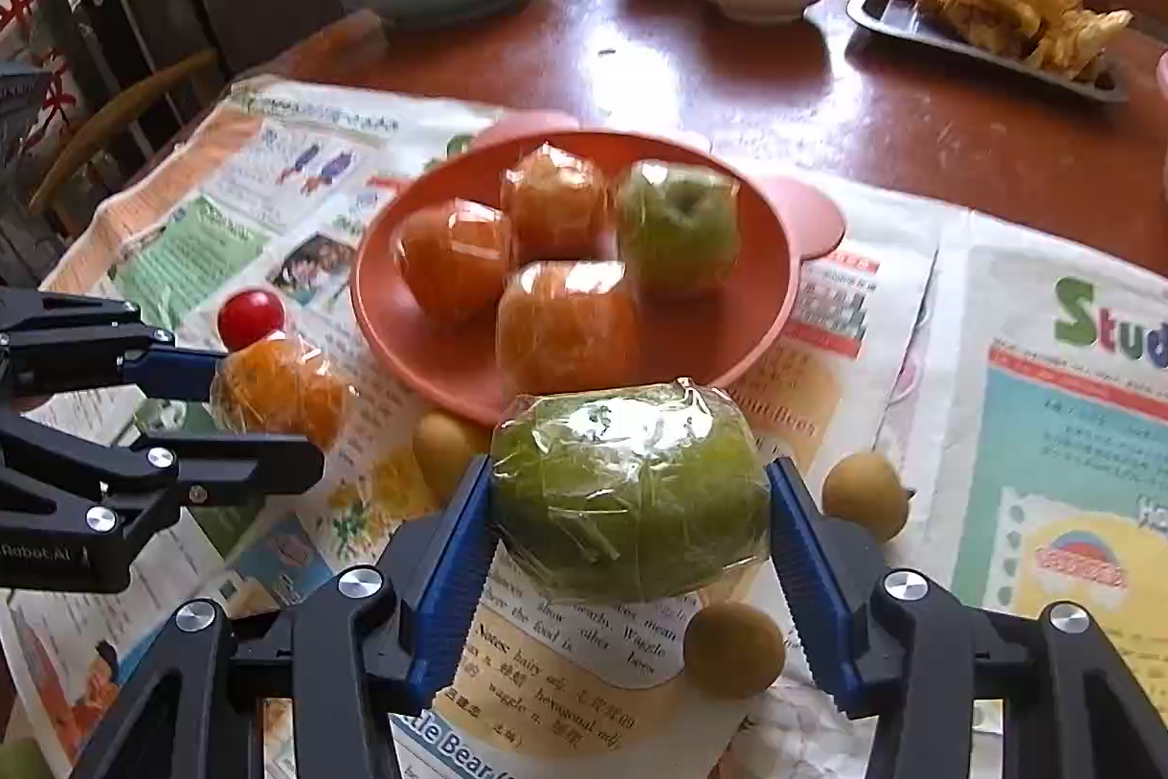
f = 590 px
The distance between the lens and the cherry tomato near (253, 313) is 19.6 centimetres.
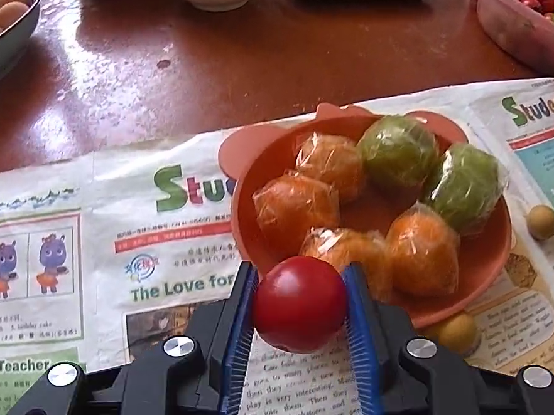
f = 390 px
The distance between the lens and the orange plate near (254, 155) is 21.1 centimetres.
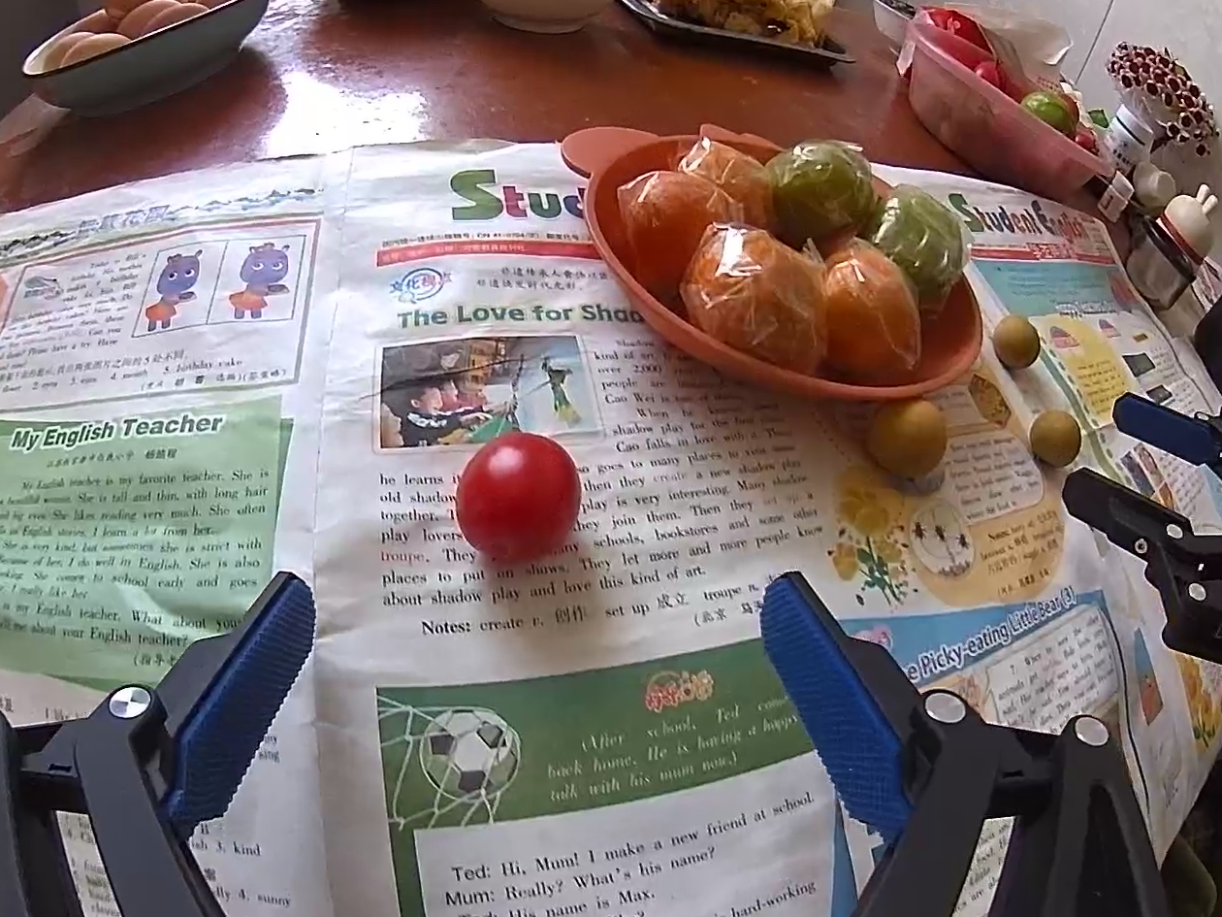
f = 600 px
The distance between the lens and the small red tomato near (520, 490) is 12.7 centimetres.
